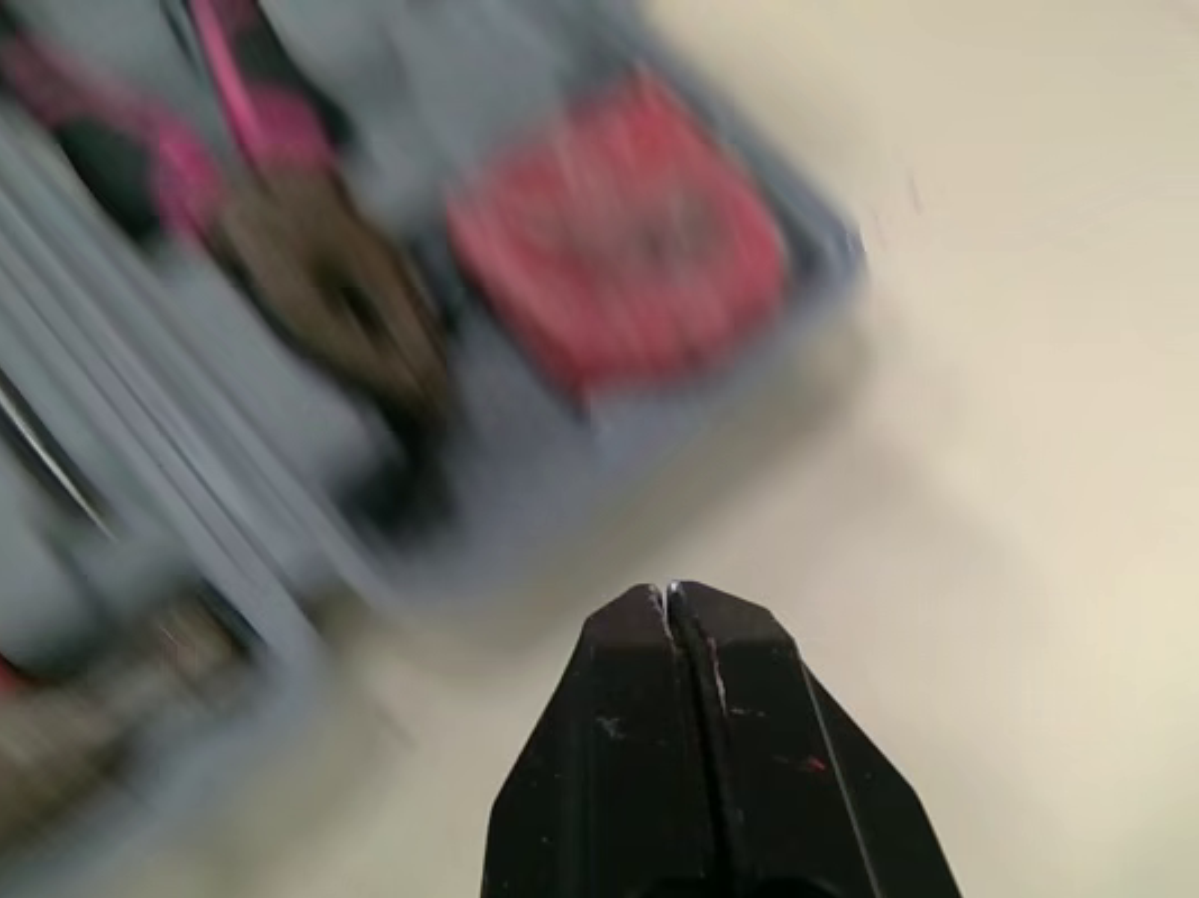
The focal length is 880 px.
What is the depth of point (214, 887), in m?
0.126
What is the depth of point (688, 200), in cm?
15.2
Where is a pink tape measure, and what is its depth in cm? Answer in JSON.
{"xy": [623, 245], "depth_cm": 14.9}
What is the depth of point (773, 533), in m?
0.150
